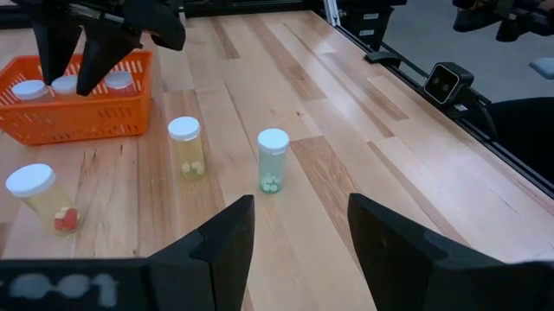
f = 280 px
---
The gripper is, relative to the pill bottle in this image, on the right.
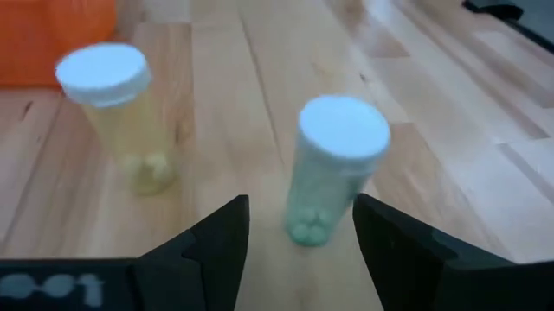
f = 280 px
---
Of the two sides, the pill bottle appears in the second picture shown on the left.
